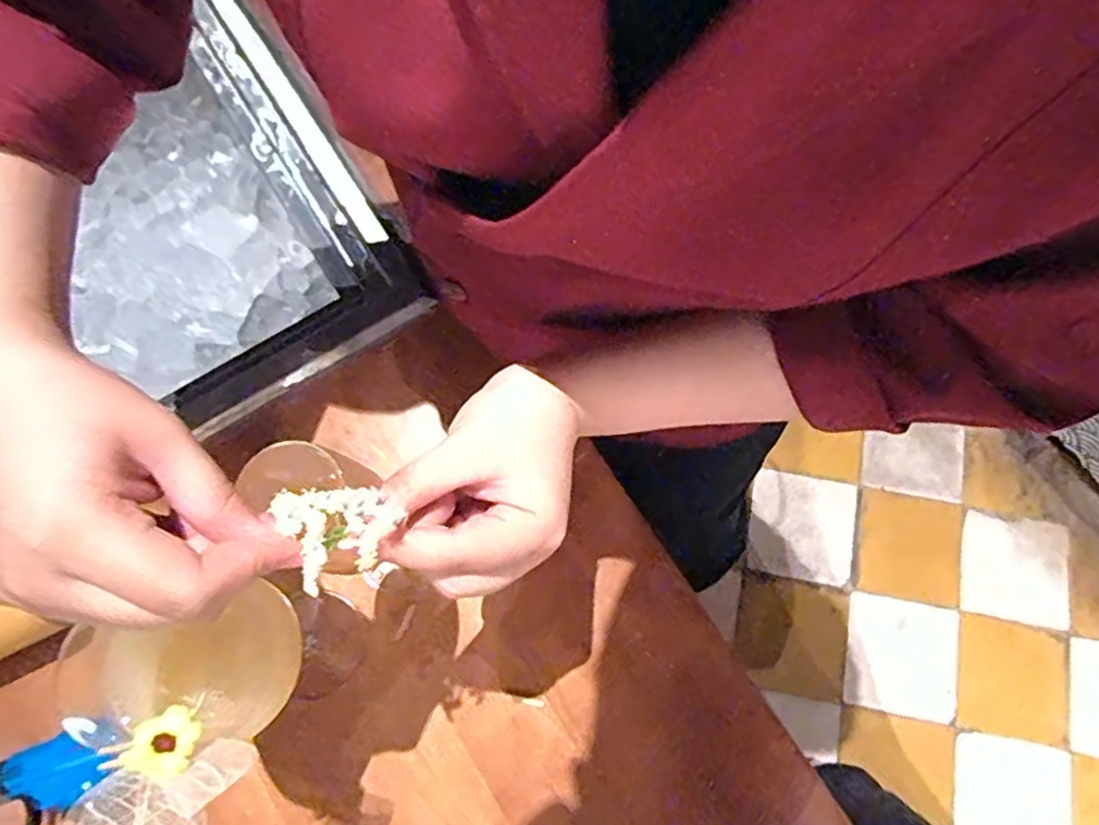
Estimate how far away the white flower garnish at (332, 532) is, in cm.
26.1
